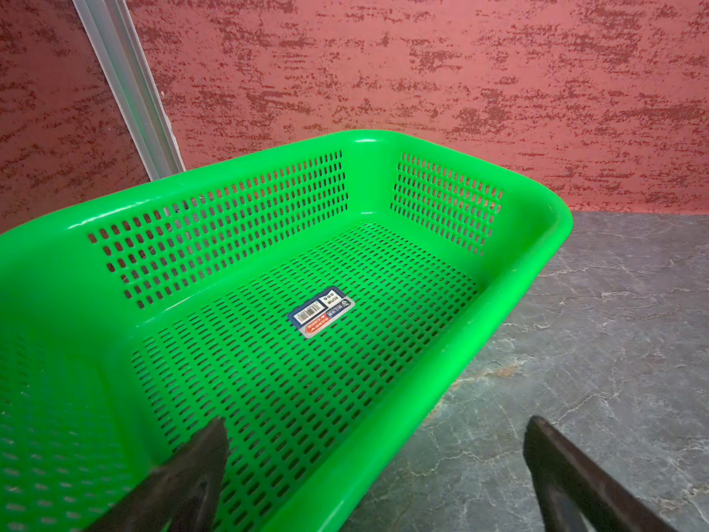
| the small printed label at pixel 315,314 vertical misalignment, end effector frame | 7.1 centimeters down. |
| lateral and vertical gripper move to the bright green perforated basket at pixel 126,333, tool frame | 20.2 centimeters left, 6.8 centimeters down. |
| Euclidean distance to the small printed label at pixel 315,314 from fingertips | 18.1 centimeters. |
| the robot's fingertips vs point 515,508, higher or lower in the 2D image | Higher. |
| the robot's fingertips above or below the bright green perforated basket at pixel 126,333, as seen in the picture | Below. |
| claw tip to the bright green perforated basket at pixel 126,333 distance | 25.0 centimeters. |
